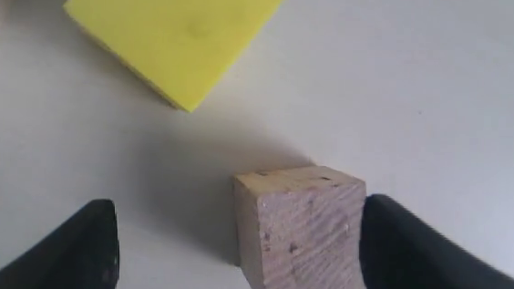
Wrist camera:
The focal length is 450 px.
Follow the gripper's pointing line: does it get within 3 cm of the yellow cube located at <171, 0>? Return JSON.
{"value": false}
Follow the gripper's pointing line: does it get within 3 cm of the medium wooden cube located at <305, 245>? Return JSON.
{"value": false}
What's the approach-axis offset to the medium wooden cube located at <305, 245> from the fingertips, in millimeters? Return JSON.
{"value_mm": 54}
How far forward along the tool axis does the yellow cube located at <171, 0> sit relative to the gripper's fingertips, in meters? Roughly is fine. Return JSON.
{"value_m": 0.07}
